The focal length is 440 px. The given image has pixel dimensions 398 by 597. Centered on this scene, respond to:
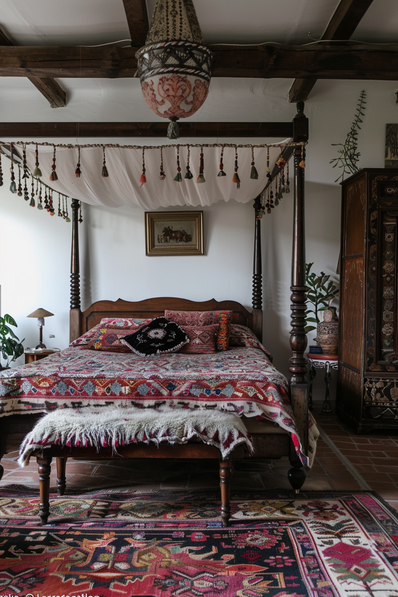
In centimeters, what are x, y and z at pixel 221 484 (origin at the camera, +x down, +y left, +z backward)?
(99, -12, -236)

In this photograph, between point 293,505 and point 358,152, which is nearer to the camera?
point 293,505

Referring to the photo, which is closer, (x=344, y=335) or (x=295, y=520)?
(x=295, y=520)

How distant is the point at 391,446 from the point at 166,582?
254 centimetres

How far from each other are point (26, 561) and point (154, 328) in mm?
2373

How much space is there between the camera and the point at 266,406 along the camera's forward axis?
2768 millimetres

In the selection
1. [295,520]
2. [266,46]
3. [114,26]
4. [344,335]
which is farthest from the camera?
[344,335]

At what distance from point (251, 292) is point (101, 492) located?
2862 millimetres

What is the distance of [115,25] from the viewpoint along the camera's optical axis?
368 centimetres

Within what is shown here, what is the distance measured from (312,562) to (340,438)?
6.70ft

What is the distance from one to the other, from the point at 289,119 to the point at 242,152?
5.76ft

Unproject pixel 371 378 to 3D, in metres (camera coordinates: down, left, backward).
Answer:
(0.72, -1.56, -4.00)

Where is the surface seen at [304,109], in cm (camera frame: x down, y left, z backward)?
(-215, -120, -504)

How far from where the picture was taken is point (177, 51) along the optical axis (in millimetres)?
2106

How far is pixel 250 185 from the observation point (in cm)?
405

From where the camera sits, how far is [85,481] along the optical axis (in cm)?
302

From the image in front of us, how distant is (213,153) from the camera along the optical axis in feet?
11.5

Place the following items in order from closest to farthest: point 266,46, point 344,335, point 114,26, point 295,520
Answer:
point 295,520 < point 266,46 < point 114,26 < point 344,335

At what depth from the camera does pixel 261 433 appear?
8.92 feet

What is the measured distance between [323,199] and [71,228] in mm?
2900

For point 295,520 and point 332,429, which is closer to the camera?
point 295,520

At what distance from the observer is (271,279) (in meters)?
5.06

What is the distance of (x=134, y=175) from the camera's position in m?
3.82
